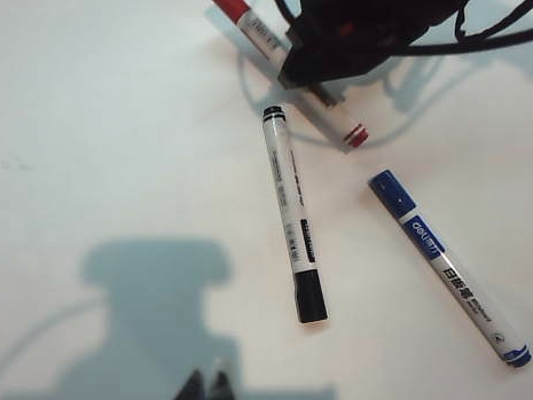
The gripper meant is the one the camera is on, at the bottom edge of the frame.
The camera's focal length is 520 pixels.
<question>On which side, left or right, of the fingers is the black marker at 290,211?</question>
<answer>I'd say right.</answer>
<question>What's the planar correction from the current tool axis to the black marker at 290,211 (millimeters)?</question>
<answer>It's 28 millimeters to the right and 103 millimeters down in the gripper's frame.</answer>
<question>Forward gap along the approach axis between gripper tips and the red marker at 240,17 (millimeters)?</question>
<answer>I'd say 286 millimeters.</answer>
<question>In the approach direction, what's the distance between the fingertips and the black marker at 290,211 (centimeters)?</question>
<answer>About 22.7 centimeters along the axis.</answer>
